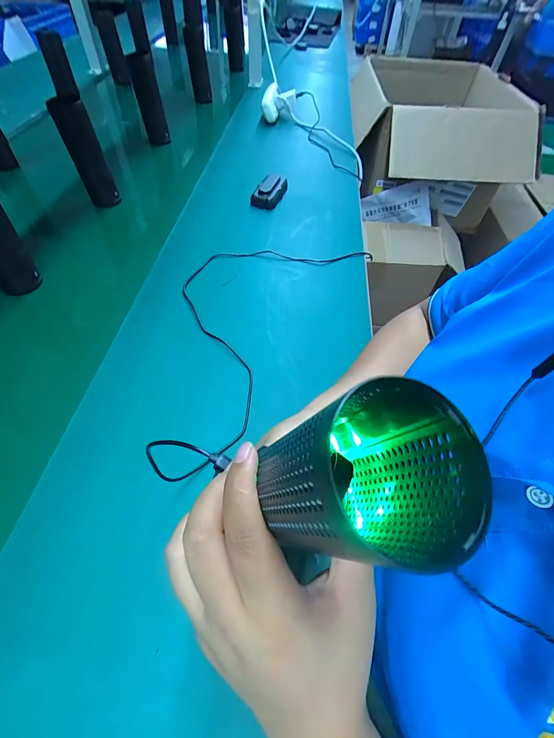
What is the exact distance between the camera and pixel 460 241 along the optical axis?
45.65 inches

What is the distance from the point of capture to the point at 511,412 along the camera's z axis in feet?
0.59

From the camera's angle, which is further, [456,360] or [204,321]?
[204,321]

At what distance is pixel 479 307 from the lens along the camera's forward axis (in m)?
0.24

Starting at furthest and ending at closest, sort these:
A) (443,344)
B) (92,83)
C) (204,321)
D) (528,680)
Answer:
(92,83)
(204,321)
(443,344)
(528,680)

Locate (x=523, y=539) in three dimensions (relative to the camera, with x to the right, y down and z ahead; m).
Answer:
(0.114, 0.079, 0.156)

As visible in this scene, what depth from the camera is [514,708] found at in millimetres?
138

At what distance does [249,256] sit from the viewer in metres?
0.57

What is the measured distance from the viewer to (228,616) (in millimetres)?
142

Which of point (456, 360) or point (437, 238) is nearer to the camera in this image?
point (456, 360)

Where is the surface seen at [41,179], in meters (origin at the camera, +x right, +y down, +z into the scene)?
(-0.542, -0.436, 0.773)

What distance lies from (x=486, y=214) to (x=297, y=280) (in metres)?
0.96

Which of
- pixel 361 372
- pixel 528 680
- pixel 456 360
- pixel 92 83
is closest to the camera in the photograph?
pixel 528 680

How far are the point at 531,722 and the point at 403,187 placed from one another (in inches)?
42.77

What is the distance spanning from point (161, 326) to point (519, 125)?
112.0cm

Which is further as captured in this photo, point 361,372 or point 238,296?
point 238,296

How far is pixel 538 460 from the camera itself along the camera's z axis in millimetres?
160

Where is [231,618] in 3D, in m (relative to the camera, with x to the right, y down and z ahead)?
(-0.019, 0.105, 0.141)

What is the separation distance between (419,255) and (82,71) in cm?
127.1

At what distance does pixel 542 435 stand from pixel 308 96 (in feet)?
3.52

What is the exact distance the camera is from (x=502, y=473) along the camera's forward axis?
17.0 cm

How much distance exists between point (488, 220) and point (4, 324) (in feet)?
4.46

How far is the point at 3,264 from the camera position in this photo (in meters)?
0.47
